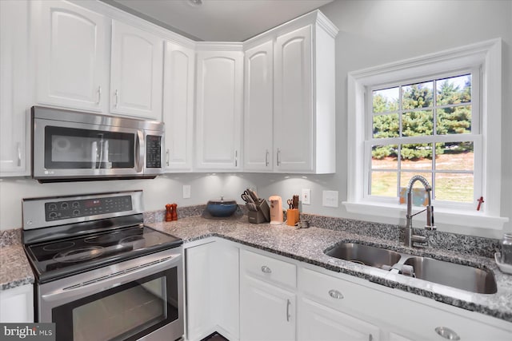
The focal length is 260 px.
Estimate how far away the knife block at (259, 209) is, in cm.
225.6
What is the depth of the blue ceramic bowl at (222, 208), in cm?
243.4
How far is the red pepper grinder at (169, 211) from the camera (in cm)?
230.3
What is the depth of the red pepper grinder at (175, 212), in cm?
232.8
